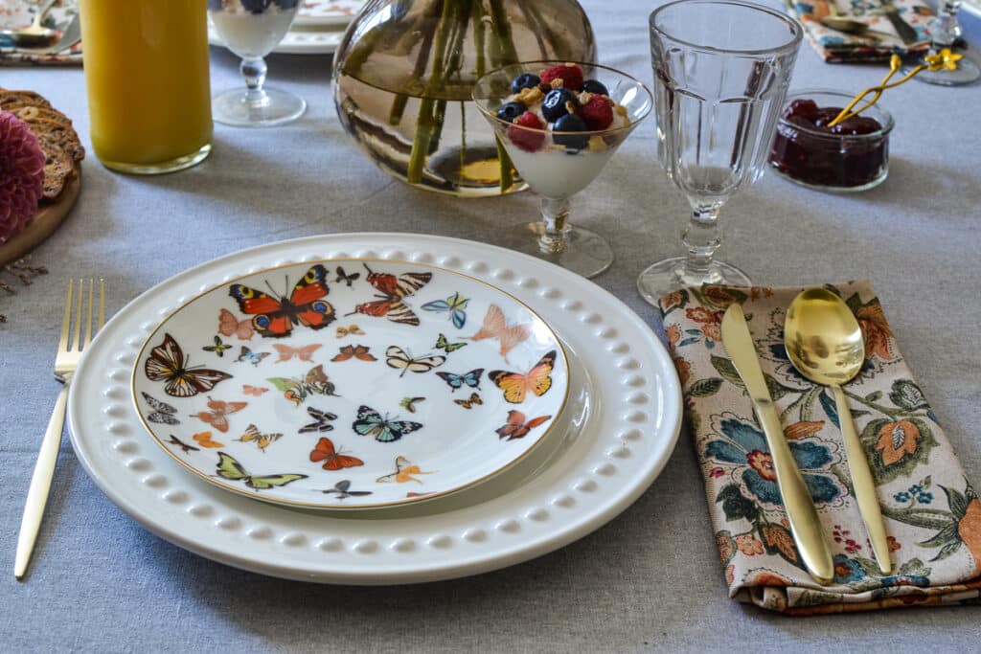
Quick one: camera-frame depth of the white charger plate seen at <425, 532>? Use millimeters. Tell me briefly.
647 mm.

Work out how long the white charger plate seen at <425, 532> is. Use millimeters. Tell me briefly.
Looks like 266 mm.

